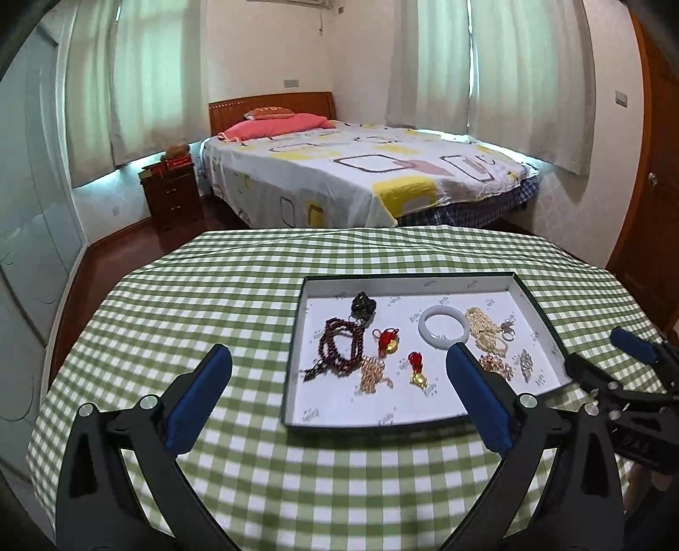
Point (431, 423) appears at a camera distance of 19.2 cm.
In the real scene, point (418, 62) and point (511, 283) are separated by 196.5 cm, point to point.
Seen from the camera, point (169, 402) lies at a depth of 6.7 cm.
